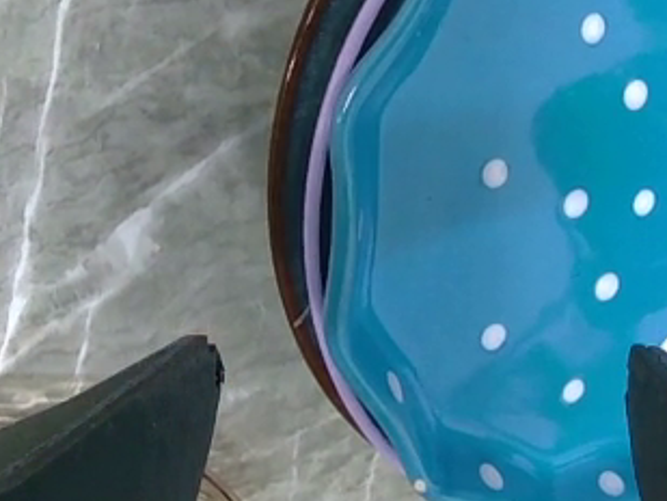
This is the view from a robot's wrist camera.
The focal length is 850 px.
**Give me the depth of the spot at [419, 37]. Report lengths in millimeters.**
approximately 185 mm

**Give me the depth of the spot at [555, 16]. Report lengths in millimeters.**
approximately 201 mm

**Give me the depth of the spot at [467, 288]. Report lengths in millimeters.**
approximately 217 mm

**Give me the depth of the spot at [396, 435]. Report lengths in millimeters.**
approximately 204 mm

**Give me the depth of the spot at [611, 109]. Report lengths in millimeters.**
approximately 215 mm

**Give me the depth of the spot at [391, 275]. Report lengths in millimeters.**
approximately 206 mm

